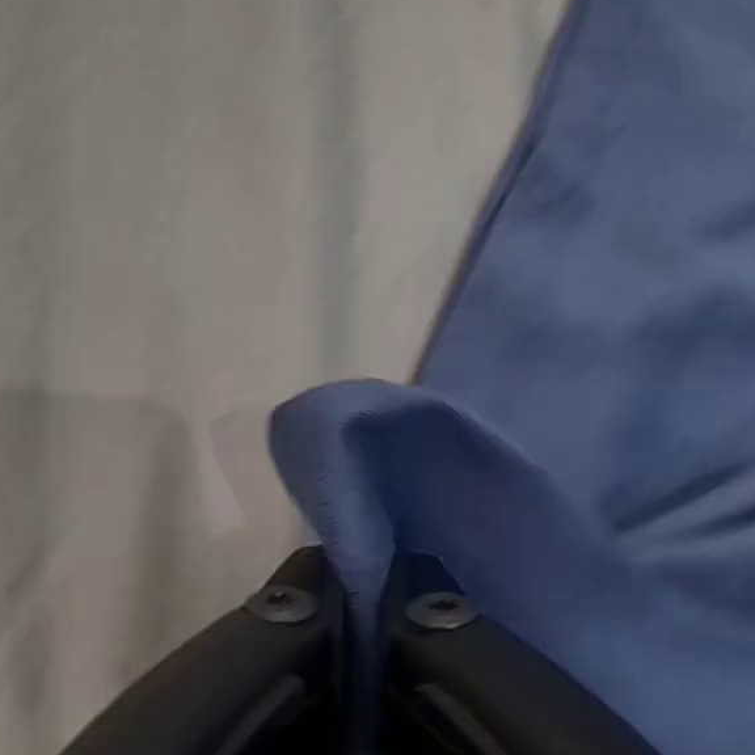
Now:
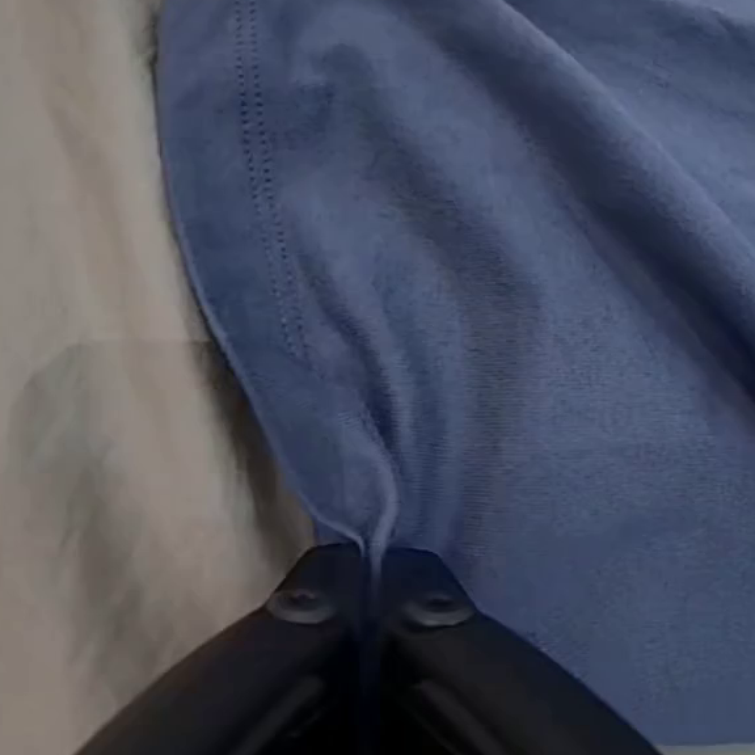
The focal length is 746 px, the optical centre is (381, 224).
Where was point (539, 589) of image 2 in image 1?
[648, 184]
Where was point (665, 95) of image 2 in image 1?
[735, 44]
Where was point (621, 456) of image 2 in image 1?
[694, 149]
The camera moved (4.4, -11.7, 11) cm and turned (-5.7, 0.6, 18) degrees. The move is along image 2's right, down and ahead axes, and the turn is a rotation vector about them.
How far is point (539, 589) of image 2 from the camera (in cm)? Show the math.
Match in image 1: (648, 184)
Lens distortion: too large to triangulate
Depth ≈ 10.9 cm
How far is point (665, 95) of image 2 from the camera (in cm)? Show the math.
Match in image 1: (735, 44)
Lens distortion: too large to triangulate
Depth ≈ 17.4 cm
